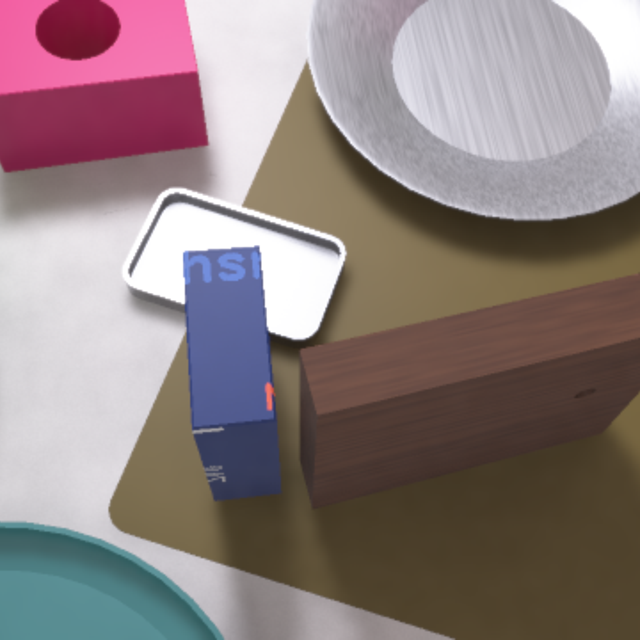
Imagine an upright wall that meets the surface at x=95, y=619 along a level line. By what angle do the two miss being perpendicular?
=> ~0°
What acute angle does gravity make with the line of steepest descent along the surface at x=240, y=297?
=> ~90°
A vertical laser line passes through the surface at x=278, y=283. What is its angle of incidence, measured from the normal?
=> ~0°
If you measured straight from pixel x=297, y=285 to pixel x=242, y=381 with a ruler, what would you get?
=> ~115 millimeters
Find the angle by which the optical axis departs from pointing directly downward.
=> ~25°
